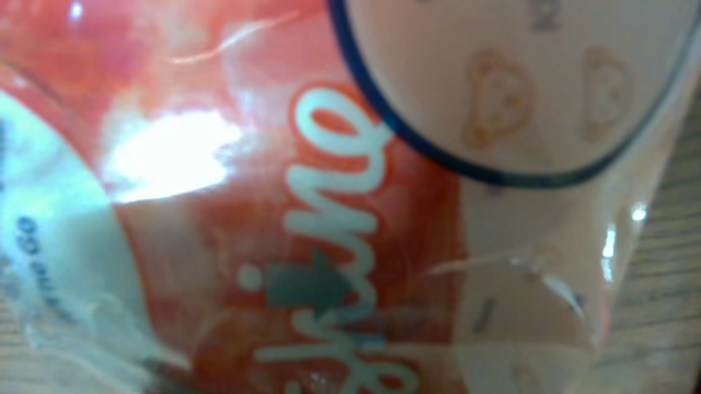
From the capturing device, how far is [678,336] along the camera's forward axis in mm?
103

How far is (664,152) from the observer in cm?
8.5

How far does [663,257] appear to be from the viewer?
0.095 meters

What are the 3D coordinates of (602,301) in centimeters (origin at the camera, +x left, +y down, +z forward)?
(-7.3, 3.0, 10.1)

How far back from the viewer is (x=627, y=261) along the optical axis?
9.6cm

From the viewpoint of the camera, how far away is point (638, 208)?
9.1cm

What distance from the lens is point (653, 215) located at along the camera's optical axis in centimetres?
9.1

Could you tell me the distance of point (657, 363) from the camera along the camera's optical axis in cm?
10.7

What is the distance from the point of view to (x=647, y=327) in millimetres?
103

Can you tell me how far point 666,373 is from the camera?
0.354ft
